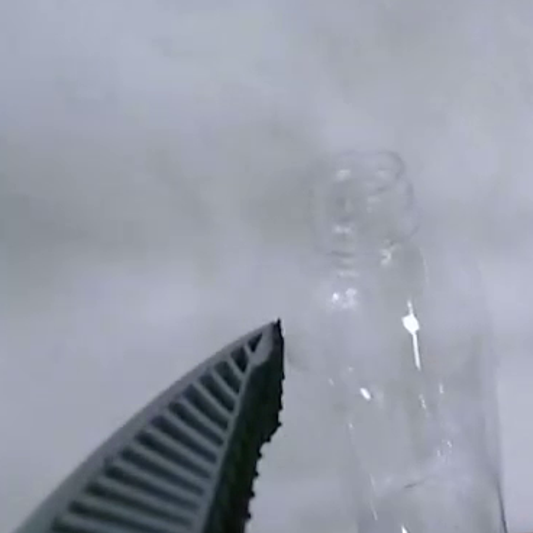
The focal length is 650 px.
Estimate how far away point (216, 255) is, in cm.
14.8
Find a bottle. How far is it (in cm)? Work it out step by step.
Pixel: (397, 354)
Edges: (325, 382), (487, 361)
Size in pixels = √((487 - 325)² + (382 - 361)²) = 163 px
Real size ≈ 4.3 cm
Depth = focal length · real size / size in pixels = 650 · 4.3 / 163 = 17.1 cm
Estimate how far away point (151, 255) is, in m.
0.15
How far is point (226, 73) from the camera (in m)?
0.13
